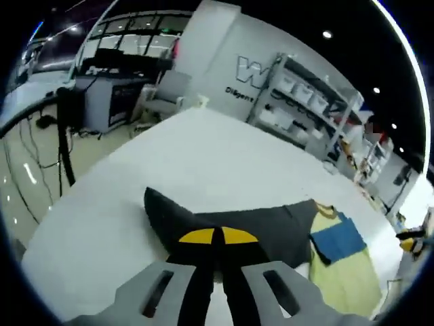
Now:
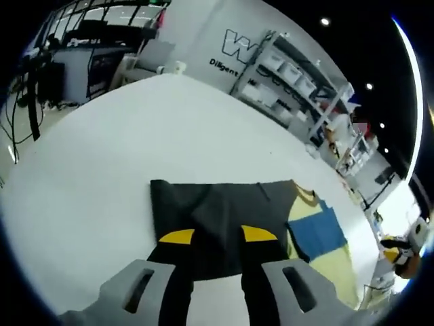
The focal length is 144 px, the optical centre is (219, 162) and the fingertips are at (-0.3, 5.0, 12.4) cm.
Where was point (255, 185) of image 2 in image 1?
[281, 208]
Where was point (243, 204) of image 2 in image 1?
[271, 225]
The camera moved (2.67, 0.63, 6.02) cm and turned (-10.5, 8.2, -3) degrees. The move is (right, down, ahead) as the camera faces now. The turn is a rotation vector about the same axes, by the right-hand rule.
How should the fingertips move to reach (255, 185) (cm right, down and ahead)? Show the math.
Match in image 1: (281, 208)
Lens distortion: small
With the camera's turn undone = (281, 208) rotated by (10.5, -8.2, 3) degrees = (254, 181)
Parallax in y = 181 - 185 = -4 px, too small to triangulate
Depth ≈ 26.8 cm
Right of the camera ≈ 6.8 cm
Down from the camera ≈ 4.4 cm
Offset = (right, down, depth) - fingertips = (6.8, 4.4, 26.8) - (-0.3, 5.0, 12.4) = (7.1, -0.6, 14.4) cm
If I closed now, would that point be between the fingertips? no
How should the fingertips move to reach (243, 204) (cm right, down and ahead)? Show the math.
Match in image 1: (271, 225)
Lens distortion: too large to triangulate
Depth ≈ 21.4 cm
Right of the camera ≈ 3.6 cm
Down from the camera ≈ 6.5 cm
Offset = (right, down, depth) - fingertips = (3.6, 6.5, 21.4) - (-0.3, 5.0, 12.4) = (3.9, 1.5, 9.0) cm
If I closed now, would that point be between the fingertips? no
